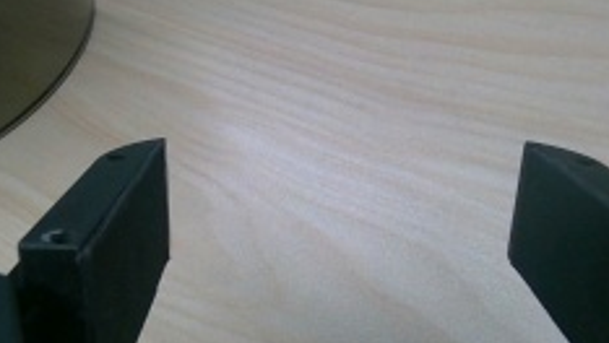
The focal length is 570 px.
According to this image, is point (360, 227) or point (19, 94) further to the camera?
point (19, 94)

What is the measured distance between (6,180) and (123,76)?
0.058m

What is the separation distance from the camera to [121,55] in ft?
0.742

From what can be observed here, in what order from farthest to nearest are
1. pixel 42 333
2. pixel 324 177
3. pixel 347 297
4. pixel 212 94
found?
pixel 212 94, pixel 324 177, pixel 347 297, pixel 42 333

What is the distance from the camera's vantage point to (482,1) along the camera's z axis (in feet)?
0.699

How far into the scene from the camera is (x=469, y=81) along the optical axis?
0.631ft

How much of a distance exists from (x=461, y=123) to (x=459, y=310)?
6.2 centimetres

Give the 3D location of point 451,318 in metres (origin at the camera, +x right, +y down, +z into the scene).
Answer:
(0.038, 0.038, 0.151)

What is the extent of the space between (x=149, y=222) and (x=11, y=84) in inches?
5.78

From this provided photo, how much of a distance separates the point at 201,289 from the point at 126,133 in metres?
0.070

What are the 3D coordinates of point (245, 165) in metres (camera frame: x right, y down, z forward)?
(-0.019, -0.002, 0.187)

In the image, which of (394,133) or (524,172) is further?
(394,133)

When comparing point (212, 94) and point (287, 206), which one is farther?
point (212, 94)

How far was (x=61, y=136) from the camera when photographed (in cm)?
20.7

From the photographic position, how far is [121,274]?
0.078 m

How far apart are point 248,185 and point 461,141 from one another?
0.069 meters

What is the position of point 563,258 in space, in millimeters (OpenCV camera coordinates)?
(40, 13, 90)

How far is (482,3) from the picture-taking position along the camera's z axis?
21.3cm

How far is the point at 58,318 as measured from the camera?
6.8 cm

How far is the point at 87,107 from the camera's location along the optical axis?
213mm

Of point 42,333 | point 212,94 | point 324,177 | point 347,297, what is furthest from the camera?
point 212,94

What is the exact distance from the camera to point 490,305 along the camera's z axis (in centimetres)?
15.1

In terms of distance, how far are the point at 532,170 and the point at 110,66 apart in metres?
0.177
